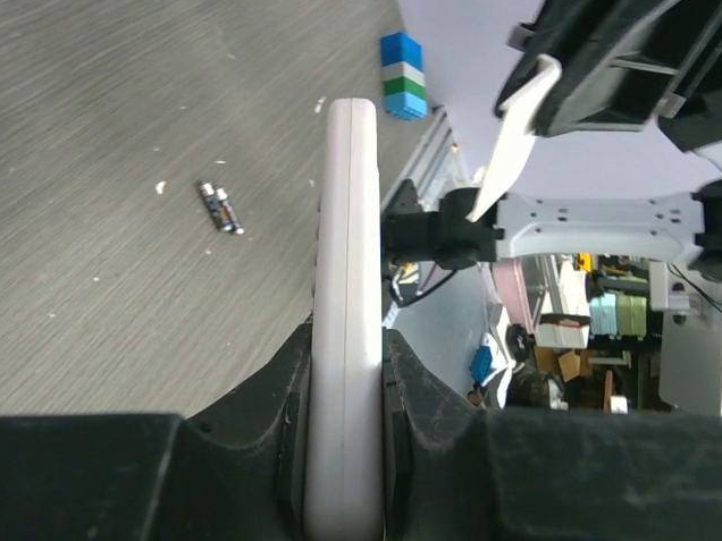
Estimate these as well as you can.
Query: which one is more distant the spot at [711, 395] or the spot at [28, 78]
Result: the spot at [711, 395]
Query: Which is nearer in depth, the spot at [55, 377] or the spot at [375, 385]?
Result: the spot at [375, 385]
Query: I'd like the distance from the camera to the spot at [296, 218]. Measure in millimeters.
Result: 488 mm
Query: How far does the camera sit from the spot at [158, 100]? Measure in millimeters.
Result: 357 mm
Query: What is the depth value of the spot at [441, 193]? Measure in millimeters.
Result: 803 mm
